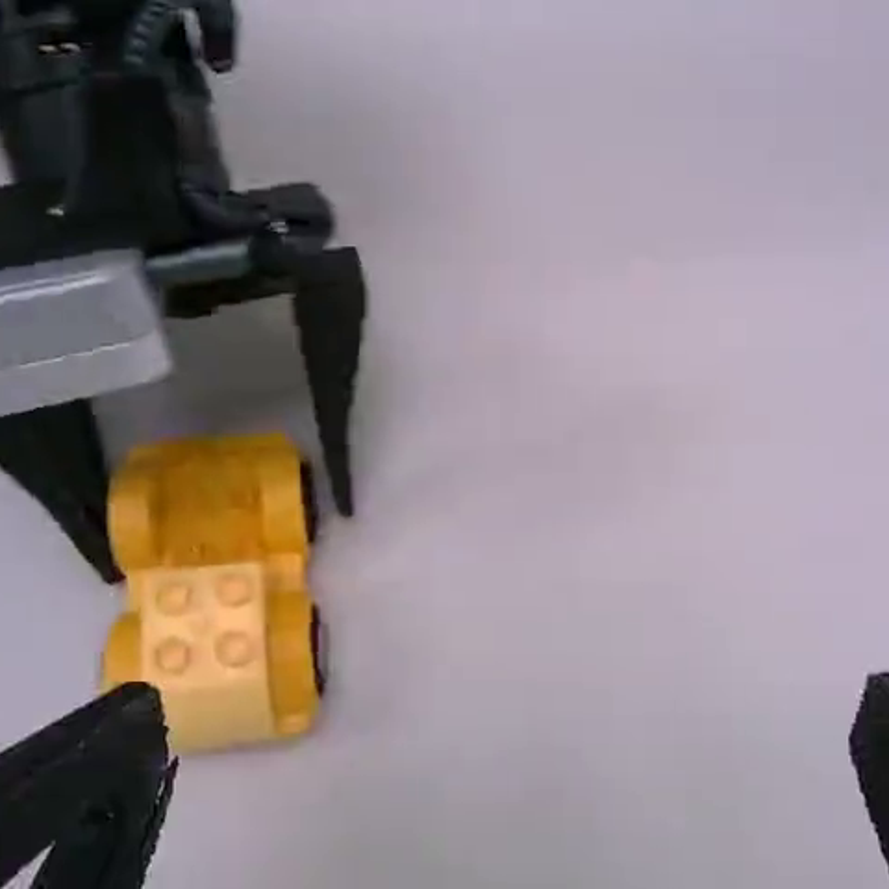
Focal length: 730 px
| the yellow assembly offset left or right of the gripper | 79 mm to the left |
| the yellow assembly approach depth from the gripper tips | 83 mm |
